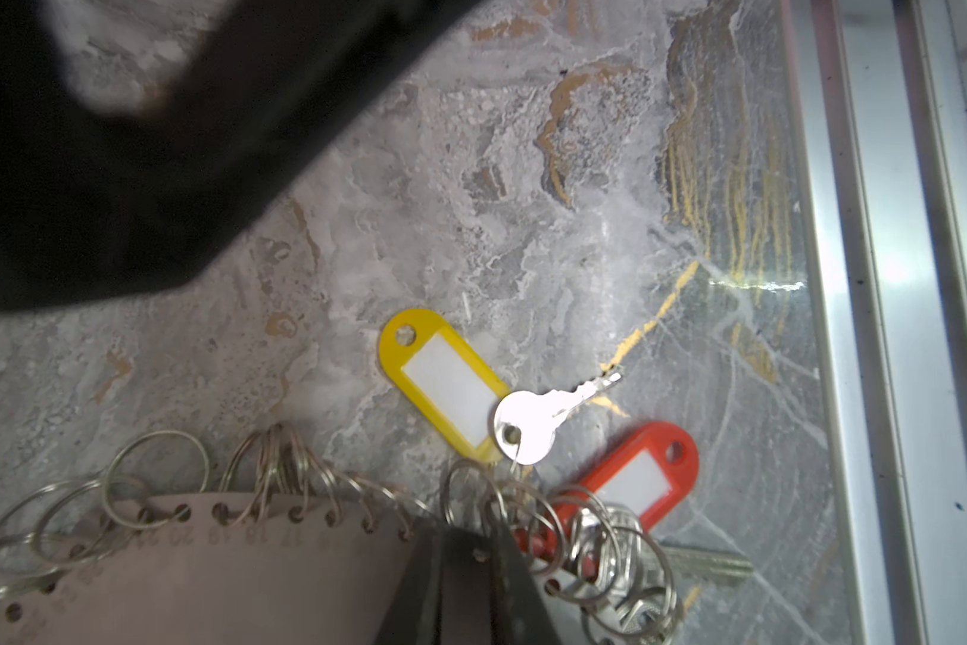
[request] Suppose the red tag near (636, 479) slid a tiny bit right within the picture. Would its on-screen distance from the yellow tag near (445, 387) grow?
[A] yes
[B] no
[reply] A
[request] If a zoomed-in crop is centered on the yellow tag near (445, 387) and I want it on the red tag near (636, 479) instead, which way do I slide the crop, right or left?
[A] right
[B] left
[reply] A
